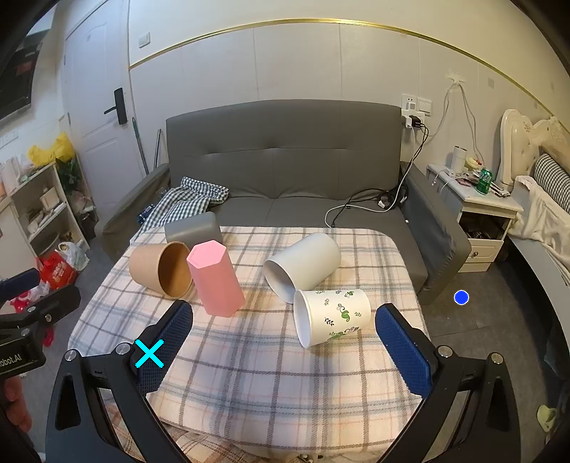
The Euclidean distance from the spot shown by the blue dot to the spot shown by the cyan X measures 120.5 centimeters.
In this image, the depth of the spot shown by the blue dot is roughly 80.1 centimeters.
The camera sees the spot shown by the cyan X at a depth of 6.1 centimeters.
